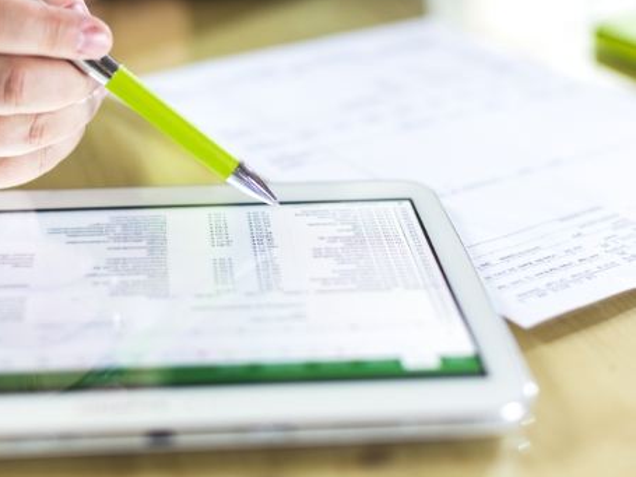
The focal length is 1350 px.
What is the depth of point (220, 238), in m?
0.448
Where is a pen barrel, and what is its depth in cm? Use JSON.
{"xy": [171, 122], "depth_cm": 46.7}
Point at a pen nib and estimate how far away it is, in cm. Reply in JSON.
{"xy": [252, 185], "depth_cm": 46.9}
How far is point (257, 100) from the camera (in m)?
0.606
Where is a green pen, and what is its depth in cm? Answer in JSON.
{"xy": [153, 108], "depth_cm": 46.6}
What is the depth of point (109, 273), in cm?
42.6
